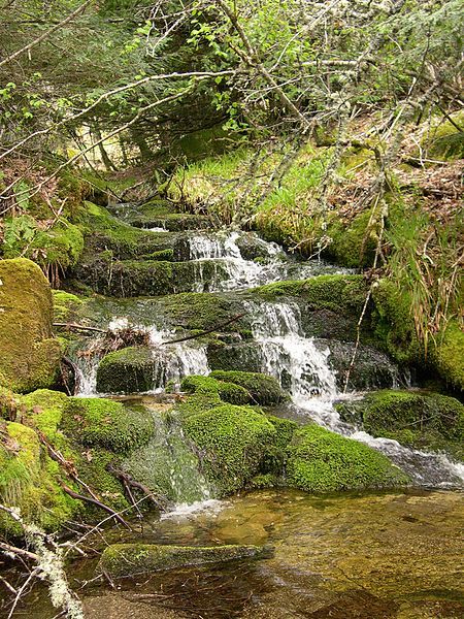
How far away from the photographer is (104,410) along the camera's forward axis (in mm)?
4480

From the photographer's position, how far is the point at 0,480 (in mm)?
3055

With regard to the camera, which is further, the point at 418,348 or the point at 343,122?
the point at 418,348

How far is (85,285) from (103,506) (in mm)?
5333

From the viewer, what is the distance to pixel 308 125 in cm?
281

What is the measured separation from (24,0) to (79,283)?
12.7ft

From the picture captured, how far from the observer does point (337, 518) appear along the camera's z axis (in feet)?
12.1

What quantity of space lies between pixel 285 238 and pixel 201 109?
19.8 ft

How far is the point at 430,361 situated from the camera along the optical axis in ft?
20.1

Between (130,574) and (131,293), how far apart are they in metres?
6.00

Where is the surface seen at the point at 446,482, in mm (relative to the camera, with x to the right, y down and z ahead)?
(1730, 1390, 4492)

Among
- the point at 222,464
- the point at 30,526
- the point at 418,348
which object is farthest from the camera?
the point at 418,348

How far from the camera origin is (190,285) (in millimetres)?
8625

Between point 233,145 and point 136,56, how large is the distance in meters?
4.97

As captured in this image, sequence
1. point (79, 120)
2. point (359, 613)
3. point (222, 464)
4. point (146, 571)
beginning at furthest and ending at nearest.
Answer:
point (79, 120) → point (222, 464) → point (146, 571) → point (359, 613)

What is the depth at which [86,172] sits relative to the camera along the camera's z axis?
1266 centimetres

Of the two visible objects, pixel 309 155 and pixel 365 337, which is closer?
pixel 365 337

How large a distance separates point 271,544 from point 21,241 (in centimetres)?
567

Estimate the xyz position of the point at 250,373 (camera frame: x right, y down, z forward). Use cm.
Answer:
(19, 68, 585)

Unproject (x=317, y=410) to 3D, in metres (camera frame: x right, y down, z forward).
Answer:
(0.86, 1.02, 5.67)

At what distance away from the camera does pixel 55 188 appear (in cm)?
882

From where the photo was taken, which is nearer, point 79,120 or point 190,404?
point 190,404

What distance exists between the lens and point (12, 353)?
4988mm
